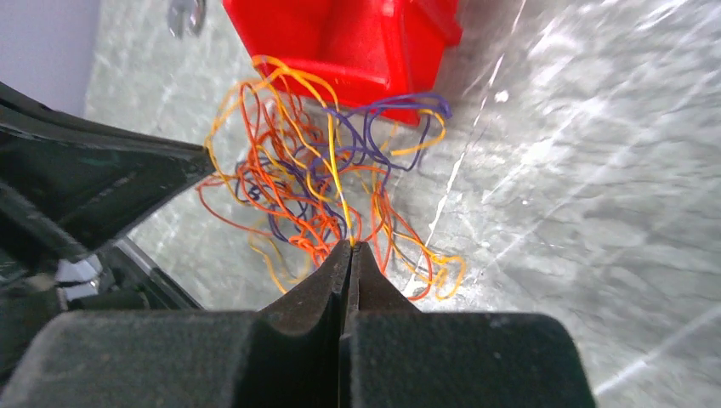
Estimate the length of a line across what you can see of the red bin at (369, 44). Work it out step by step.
Actual span ≈ 12.0 cm
Edges: (249, 53), (442, 53)
Span in the image = 442 - 249 = 193 px
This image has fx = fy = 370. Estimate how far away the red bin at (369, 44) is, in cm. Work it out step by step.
Distance from the camera = focal length * actual span / span in the image = 370 * 12.0 / 193 = 23.0 cm
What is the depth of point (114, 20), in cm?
44.0
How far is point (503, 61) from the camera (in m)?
0.206
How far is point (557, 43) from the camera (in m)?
0.192
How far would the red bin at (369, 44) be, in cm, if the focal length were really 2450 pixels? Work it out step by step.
Distance from the camera = focal length * actual span / span in the image = 2450 * 12.0 / 193 = 152.3 cm
